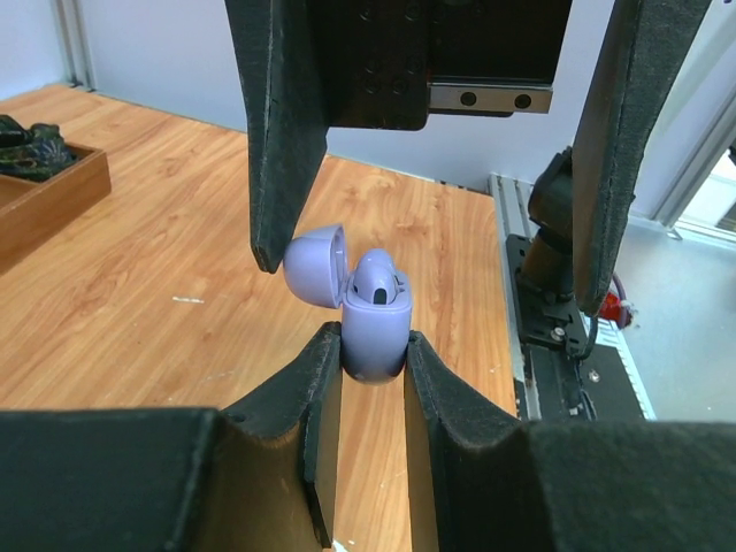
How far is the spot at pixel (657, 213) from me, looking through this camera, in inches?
approx. 29.3 in
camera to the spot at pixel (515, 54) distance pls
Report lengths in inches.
approx. 6.3 in
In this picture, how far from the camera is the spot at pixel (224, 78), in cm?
approx. 74.2 cm
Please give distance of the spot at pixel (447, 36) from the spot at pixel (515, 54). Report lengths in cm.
approx. 2.5 cm
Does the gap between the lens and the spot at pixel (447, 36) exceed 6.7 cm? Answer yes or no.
yes
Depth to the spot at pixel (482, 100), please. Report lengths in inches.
approx. 6.6 in
